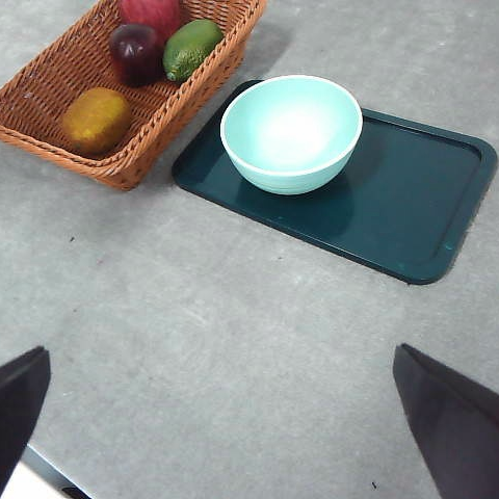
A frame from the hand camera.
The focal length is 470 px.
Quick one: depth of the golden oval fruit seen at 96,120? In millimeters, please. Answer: around 450mm
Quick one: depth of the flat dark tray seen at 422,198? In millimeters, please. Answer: around 404mm
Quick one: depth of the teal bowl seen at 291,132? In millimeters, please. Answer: around 452mm
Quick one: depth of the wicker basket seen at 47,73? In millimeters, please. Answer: around 510mm
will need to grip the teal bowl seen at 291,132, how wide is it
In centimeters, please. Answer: around 12.2cm
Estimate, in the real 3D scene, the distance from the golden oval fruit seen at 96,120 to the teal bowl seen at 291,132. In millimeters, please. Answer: around 188mm
